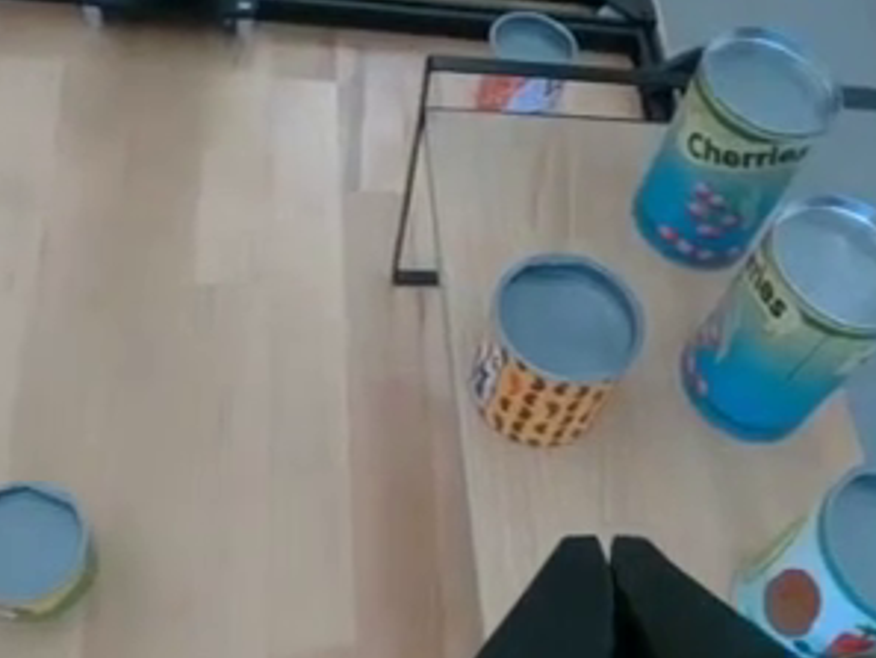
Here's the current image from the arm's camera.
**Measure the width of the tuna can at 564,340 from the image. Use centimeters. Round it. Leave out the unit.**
6

